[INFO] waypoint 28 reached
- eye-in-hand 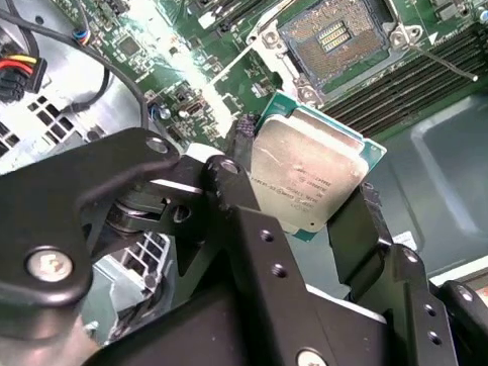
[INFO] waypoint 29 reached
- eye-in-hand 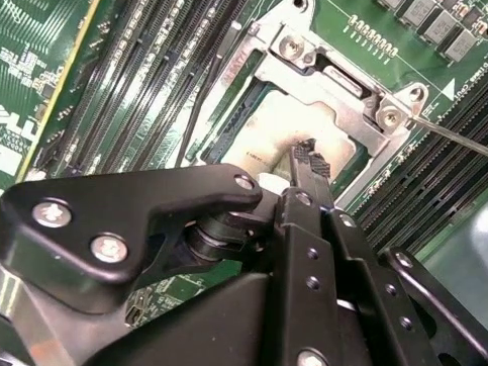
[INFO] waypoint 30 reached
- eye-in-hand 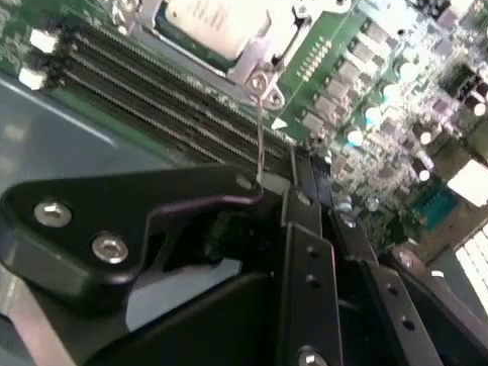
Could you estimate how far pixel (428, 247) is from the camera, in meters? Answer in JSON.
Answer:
{"answer_m": 0.216}
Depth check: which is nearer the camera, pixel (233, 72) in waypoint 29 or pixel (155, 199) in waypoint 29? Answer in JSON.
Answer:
{"answer": "pixel (155, 199) in waypoint 29"}
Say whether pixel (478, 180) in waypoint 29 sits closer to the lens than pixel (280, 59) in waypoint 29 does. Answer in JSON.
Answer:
{"answer": false}
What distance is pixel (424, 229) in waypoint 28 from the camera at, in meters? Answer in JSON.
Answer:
{"answer_m": 0.222}
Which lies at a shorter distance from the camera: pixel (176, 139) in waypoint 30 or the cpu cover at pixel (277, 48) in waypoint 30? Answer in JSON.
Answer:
{"answer": "cpu cover at pixel (277, 48) in waypoint 30"}
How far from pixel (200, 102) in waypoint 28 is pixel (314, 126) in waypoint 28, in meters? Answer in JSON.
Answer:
{"answer_m": 0.172}
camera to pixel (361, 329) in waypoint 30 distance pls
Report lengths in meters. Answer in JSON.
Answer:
{"answer_m": 0.087}
